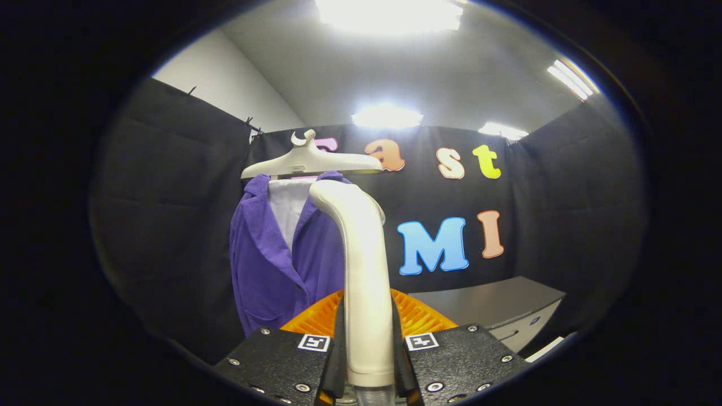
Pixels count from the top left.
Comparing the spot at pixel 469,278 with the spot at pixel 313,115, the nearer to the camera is the spot at pixel 469,278.
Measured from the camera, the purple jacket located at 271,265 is 34.0 centimeters away.
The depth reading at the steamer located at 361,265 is 11.8 centimeters.
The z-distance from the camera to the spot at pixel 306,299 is 32.4 centimeters.
